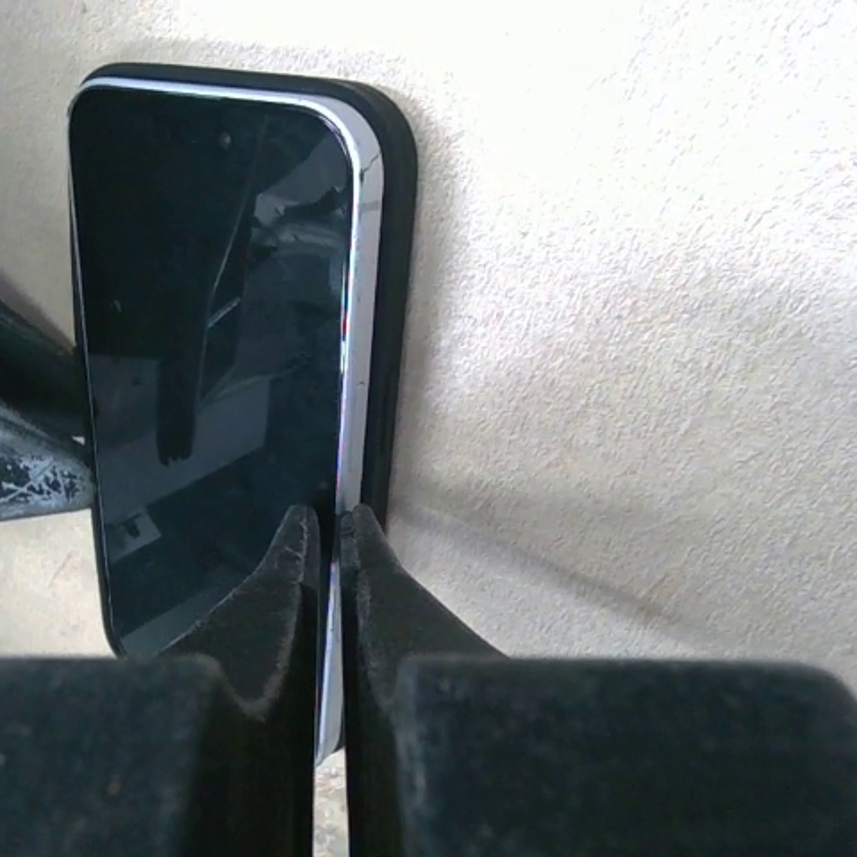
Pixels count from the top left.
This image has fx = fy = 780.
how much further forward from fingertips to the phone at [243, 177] Around 37 millimeters.
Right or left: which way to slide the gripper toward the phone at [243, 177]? Left.
